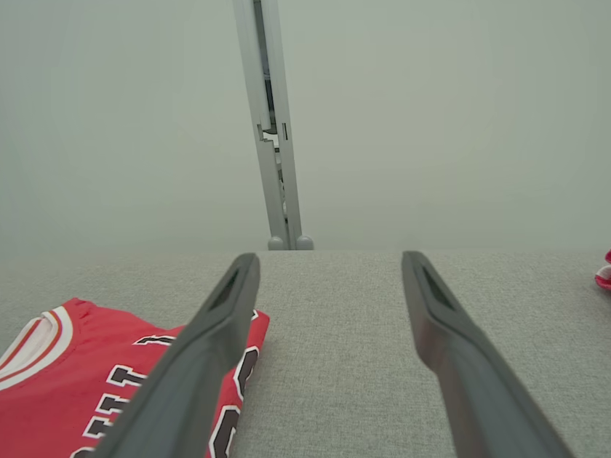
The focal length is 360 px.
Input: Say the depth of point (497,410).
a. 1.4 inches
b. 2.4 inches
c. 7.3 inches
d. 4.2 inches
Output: b.
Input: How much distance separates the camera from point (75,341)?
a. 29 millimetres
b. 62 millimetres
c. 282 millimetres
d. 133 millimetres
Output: c.
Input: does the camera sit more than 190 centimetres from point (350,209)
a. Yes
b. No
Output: b.
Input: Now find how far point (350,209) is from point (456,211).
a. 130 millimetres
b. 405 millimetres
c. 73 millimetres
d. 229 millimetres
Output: d.
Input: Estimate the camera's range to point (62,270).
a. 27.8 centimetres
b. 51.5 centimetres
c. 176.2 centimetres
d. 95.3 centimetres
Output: b.
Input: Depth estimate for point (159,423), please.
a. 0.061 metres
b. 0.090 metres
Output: a.
